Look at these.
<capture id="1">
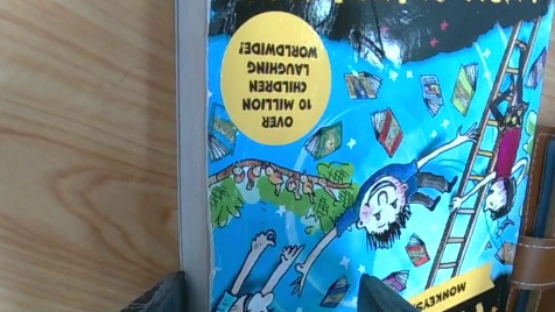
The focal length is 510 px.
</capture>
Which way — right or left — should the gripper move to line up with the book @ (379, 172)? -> Right
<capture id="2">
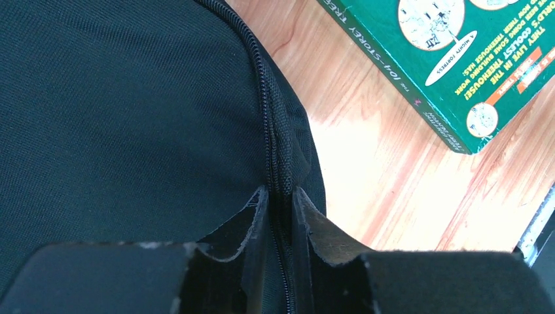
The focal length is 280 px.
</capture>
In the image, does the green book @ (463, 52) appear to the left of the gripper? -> No
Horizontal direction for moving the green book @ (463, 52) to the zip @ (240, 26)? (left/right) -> Left
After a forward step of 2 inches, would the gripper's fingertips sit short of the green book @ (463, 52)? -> Yes
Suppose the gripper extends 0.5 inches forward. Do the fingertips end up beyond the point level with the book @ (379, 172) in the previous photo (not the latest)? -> No
